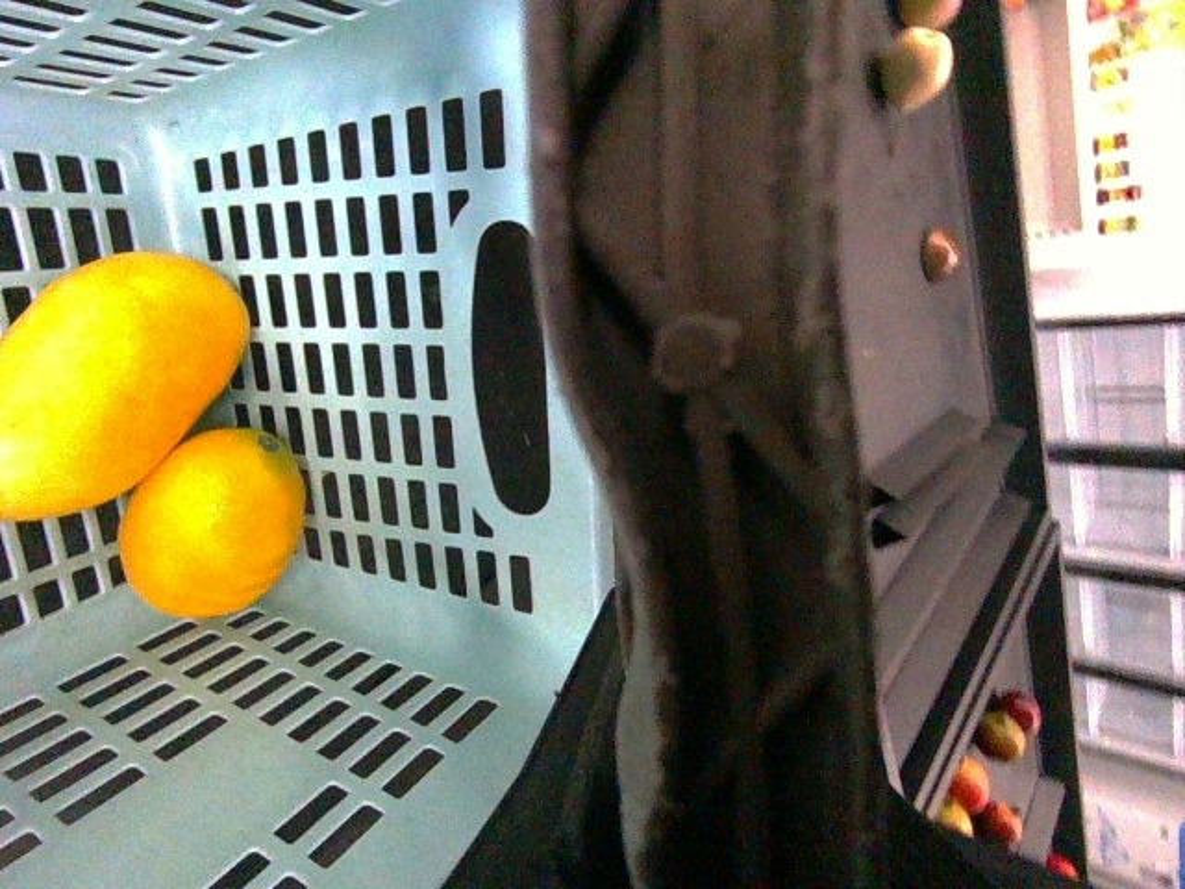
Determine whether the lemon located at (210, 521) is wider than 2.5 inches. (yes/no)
Yes.
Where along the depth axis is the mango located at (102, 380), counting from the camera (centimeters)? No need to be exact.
Depth: 25 centimeters.
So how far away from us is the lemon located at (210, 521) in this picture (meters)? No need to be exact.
Its depth is about 0.28 meters.
